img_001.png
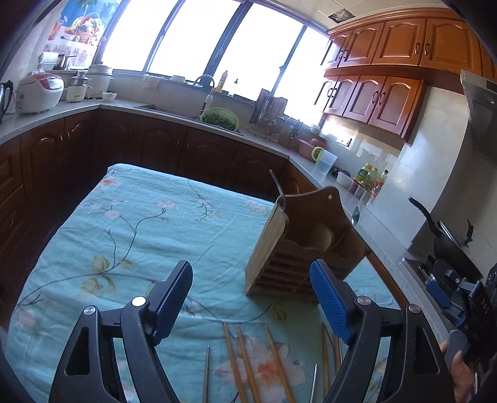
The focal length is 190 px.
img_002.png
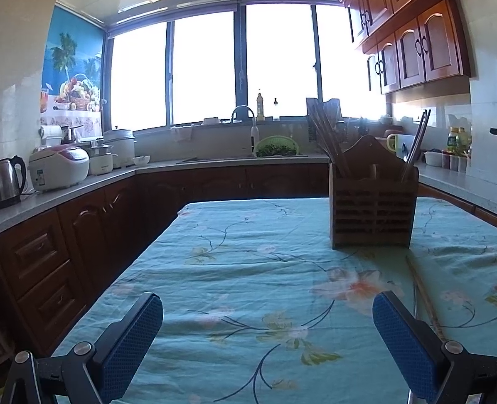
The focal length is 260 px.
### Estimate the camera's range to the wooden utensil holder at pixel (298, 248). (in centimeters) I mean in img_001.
23.3

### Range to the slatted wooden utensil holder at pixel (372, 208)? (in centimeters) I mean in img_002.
40.2

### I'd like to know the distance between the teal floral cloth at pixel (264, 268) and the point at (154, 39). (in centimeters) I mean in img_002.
238.0

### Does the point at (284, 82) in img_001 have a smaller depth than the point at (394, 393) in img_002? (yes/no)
No

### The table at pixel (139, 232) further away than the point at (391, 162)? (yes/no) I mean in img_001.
No

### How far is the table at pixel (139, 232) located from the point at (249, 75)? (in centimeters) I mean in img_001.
198.7

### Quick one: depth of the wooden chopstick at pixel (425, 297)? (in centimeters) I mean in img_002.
23.5

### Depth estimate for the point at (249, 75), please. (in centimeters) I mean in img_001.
163.7

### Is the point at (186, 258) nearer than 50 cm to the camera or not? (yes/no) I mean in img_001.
Yes

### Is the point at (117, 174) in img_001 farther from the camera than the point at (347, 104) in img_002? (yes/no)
No

